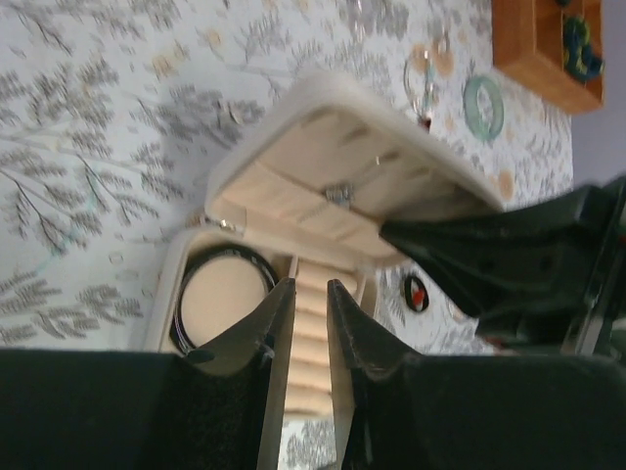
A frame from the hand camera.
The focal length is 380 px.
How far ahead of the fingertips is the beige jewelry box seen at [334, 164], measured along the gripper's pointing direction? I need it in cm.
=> 7.2 centimetres
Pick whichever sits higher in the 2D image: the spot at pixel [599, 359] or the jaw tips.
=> the jaw tips
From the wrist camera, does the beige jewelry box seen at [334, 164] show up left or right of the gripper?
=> right
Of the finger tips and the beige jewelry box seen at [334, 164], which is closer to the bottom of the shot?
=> the finger tips
